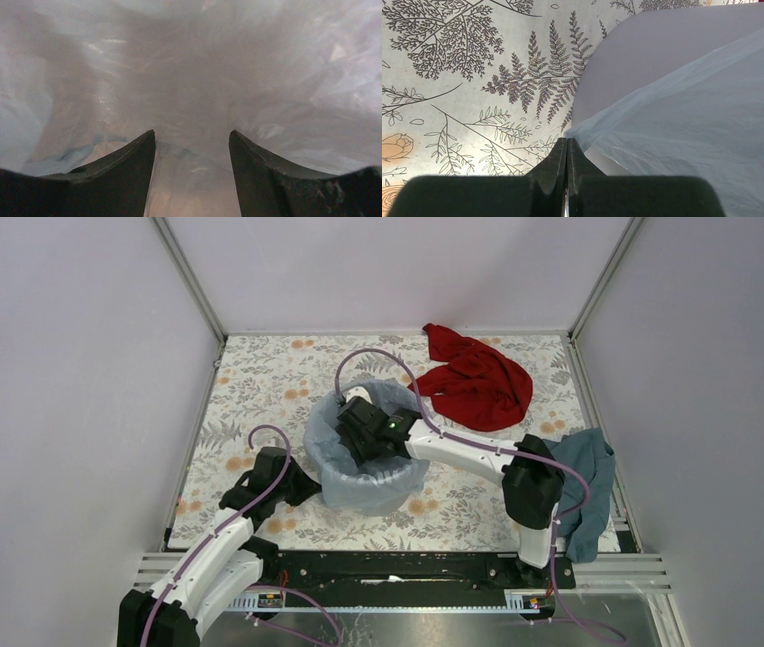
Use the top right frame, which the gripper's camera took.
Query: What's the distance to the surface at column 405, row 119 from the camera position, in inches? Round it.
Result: Around 5 inches.
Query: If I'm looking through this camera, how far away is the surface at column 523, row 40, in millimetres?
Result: Around 162 millimetres.
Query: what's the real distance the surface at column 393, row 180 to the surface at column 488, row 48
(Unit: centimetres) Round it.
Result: Around 10 centimetres.
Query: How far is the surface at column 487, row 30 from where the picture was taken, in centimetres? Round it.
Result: Around 15 centimetres.
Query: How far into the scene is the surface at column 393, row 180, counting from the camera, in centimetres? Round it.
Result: Around 14 centimetres.
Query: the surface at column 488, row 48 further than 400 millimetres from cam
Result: No.
